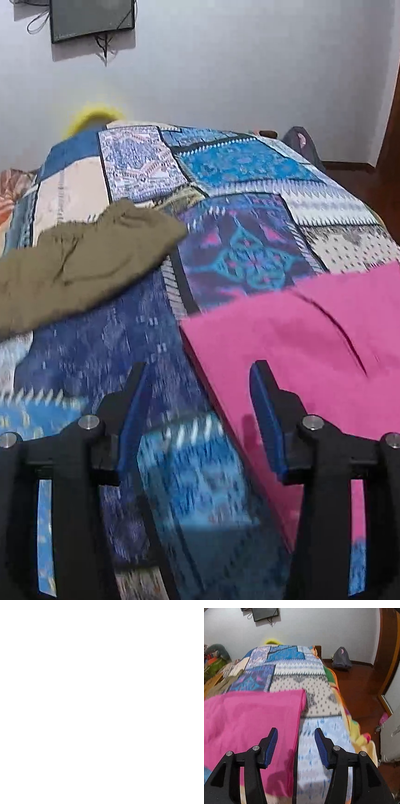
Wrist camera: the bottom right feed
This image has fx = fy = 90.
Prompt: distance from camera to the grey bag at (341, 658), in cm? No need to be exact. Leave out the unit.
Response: 128

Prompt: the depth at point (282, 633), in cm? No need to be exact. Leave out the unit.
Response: 114

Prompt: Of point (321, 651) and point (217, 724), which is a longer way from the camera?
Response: point (321, 651)

